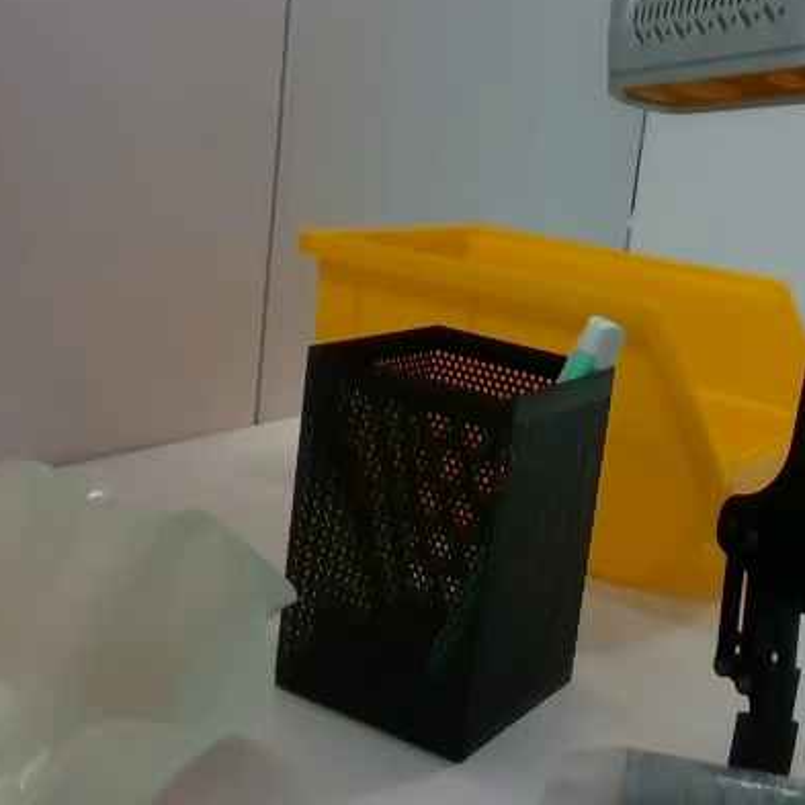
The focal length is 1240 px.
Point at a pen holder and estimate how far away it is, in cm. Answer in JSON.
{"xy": [447, 478], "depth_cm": 35.7}
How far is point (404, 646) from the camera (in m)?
0.37
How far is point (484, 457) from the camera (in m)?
0.35
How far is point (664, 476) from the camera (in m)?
0.48
